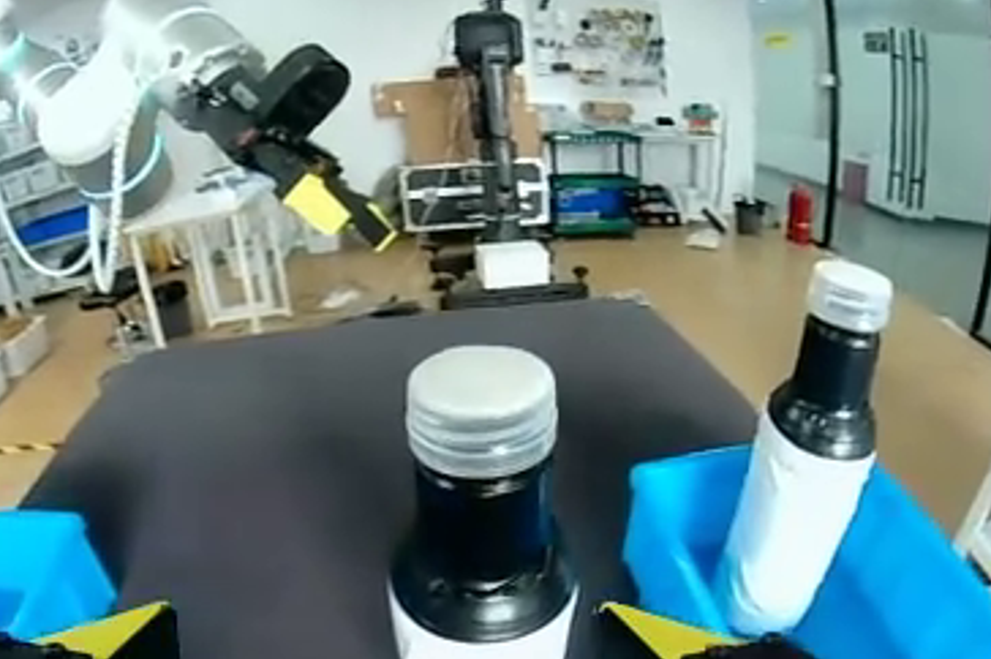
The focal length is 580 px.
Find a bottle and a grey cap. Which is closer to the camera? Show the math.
Bottle: pixel (809, 469), depth: about 20.9 cm
Grey cap: pixel (483, 404), depth: about 13.9 cm
Comparison: 13.9 < 20.9
Closer to the camera: grey cap
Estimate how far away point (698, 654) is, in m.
0.081
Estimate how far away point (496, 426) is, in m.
0.138
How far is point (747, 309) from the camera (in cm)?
254.1
